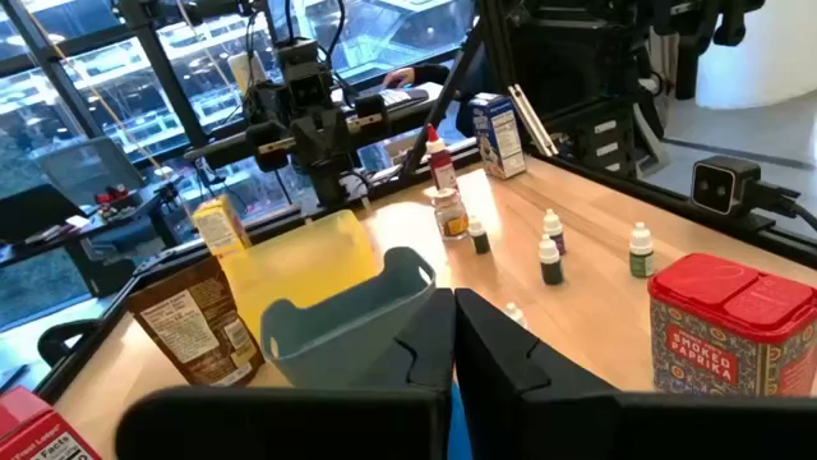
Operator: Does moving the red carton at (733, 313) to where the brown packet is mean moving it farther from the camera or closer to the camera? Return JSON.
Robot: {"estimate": "farther"}
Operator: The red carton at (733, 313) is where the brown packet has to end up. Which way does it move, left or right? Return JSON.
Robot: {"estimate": "right"}
